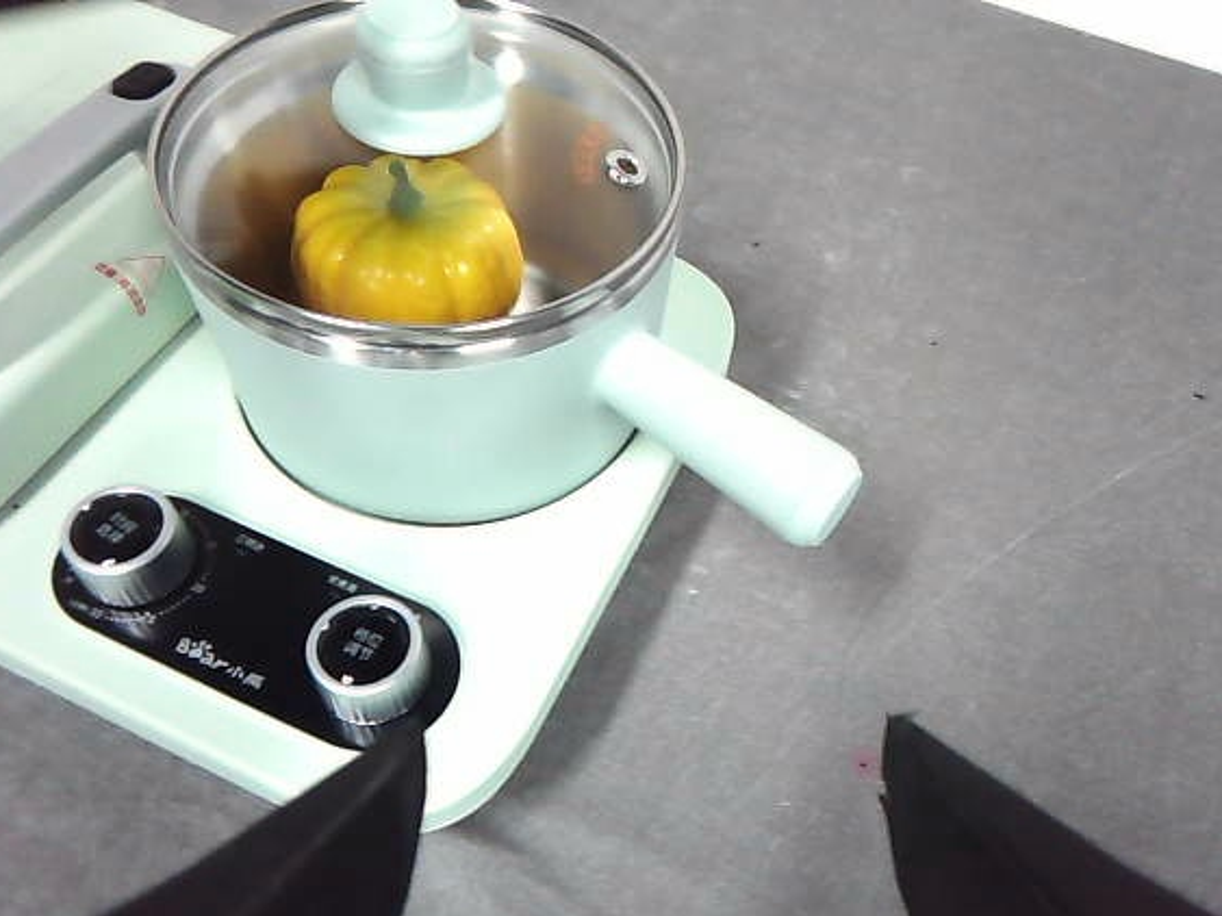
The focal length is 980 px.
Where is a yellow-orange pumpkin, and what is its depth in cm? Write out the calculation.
Position in the image: (406, 242)
Opposite edges: (295, 233), (522, 247)
Size in pixels = √((522 - 295)² + (247 - 233)²) = 227 px
Actual size ≈ 7.7 cm
Distance = focal length × actual size / size in pixels = 980 × 7.7 / 227 = 33.2 cm
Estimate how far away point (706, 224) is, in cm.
50.9
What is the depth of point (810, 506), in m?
0.27
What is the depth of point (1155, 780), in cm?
36.2
